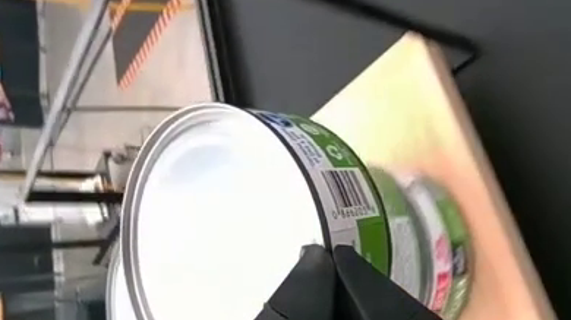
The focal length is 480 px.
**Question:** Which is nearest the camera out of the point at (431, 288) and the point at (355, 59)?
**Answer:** The point at (431, 288)

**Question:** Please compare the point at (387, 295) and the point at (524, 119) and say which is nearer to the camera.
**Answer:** The point at (387, 295)

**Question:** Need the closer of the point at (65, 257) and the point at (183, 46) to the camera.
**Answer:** The point at (183, 46)

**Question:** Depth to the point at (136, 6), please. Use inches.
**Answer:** 121.9 in

